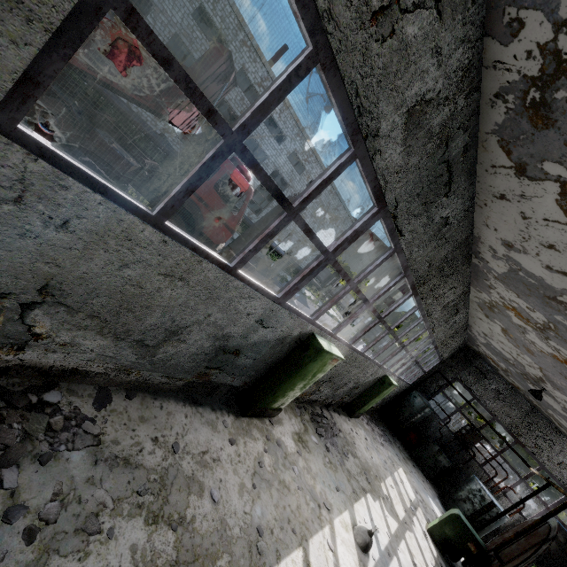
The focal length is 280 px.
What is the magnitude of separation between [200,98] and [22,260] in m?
2.22

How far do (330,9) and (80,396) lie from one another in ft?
17.4

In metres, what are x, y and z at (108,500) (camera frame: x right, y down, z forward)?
(-2.05, 2.54, 3.31)

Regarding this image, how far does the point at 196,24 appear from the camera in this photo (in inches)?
778

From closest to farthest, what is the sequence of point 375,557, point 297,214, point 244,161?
point 244,161 → point 297,214 → point 375,557

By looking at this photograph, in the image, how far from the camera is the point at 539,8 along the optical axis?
2.78 m

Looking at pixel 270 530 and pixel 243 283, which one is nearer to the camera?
pixel 243 283

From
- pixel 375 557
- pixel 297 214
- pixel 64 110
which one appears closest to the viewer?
pixel 297 214

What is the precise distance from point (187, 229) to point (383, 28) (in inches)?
325

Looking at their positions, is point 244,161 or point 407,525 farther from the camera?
point 407,525

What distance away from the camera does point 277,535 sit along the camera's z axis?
4.89 m

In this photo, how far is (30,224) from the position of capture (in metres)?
2.48

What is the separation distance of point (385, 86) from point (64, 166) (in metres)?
3.36

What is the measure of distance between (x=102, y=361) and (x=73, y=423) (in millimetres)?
780

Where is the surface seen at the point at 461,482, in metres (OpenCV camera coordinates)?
(9.75, 10.92, 15.56)

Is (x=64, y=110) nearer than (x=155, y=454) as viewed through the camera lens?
No

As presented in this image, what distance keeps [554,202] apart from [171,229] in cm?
557

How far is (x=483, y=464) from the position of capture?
15.4 m

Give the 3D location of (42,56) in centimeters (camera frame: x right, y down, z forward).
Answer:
(-162, -153, 191)

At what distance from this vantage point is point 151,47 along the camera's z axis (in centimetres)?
213

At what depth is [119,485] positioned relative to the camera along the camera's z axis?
3523 millimetres

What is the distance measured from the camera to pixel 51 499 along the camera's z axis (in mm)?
2932

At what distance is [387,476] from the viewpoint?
11.1m
